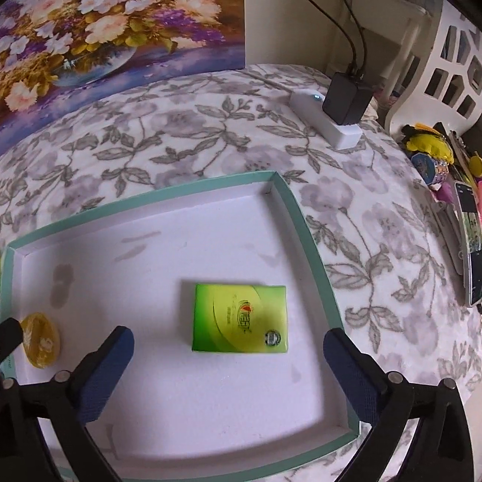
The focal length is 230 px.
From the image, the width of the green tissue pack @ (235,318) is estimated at six centimetres.
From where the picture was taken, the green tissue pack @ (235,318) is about fourteen centimetres away.
